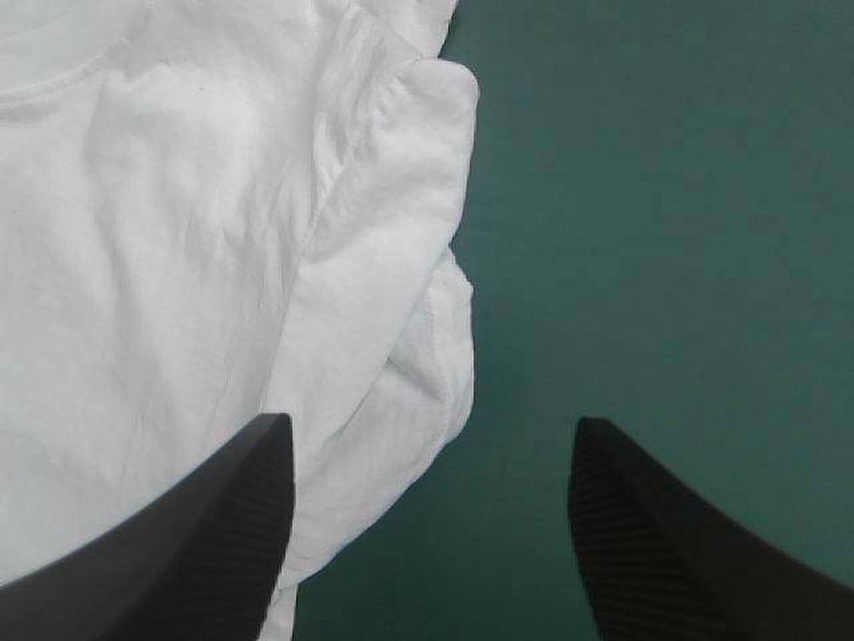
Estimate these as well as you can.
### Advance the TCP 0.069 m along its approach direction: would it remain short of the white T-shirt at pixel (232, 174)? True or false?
true

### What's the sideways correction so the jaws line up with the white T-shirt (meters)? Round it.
left 0.08 m

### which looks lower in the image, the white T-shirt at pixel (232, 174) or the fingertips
the fingertips

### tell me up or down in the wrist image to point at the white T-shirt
up

